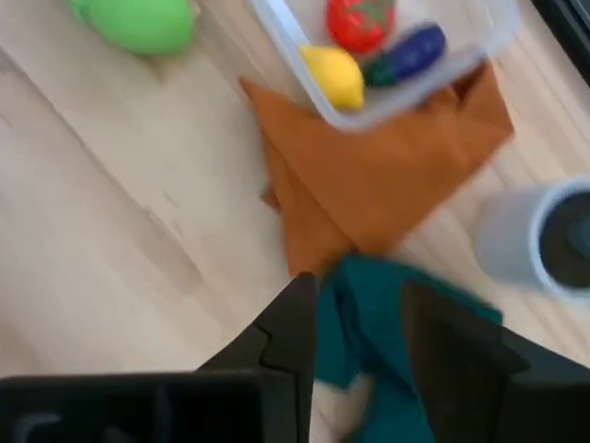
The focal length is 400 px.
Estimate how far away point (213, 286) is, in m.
0.318
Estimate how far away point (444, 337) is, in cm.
7.7
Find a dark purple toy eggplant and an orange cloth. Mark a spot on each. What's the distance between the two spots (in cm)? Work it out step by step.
Dark purple toy eggplant: at (416, 53), depth ≈ 31.3 cm
Orange cloth: at (359, 183), depth ≈ 28.5 cm
Difference across the image ≈ 11.6 cm
Depth difference = 31.3 - 28.5 = 2.8 cm
Distance = √(difference across the image² + depth difference²) = √(11.6² + 2.8²) = 11.9 cm
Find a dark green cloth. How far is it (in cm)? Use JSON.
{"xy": [361, 346], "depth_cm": 30.8}
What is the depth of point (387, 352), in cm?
30.2
